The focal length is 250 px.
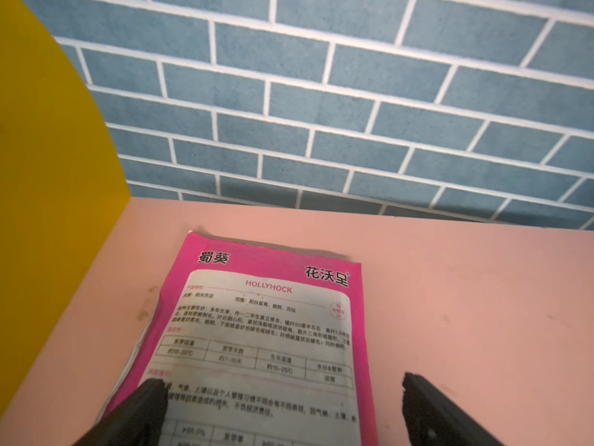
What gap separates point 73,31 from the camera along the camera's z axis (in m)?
0.253

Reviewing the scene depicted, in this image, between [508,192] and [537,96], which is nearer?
[537,96]

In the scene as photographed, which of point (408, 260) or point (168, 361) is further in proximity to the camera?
point (408, 260)

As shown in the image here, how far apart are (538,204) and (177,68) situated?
483 mm

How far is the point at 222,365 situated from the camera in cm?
10.3

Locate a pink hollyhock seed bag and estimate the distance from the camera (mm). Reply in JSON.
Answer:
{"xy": [266, 339], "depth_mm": 115}

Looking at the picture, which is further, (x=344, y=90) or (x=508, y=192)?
(x=508, y=192)

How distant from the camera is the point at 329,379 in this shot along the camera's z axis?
0.356ft

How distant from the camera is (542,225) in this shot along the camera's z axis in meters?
0.380

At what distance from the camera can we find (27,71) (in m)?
0.100

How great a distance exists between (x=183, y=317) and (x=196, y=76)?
10.22 inches

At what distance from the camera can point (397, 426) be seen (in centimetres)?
10.4

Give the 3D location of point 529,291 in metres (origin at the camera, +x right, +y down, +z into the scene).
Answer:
(0.161, 0.044, 0.180)

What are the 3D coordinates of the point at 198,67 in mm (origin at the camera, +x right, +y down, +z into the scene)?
(-107, -156, 274)

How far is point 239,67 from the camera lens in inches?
10.75

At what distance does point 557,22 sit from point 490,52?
0.048m

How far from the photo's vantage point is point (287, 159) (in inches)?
13.33

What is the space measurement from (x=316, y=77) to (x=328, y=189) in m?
0.136
